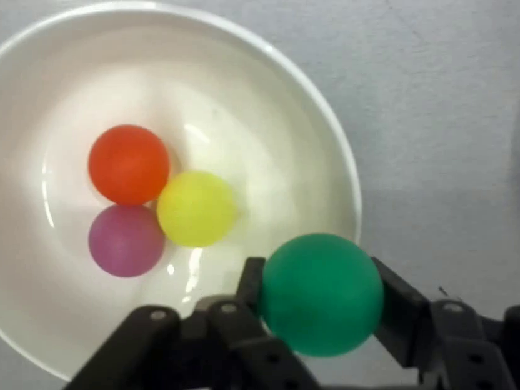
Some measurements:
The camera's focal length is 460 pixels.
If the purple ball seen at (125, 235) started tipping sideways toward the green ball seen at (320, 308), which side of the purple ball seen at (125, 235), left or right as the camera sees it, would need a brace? Right
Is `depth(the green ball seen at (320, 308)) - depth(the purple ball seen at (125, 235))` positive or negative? Negative
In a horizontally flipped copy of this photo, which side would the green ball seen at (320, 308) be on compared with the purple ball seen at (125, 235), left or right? Left
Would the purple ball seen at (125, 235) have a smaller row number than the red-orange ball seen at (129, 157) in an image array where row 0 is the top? No
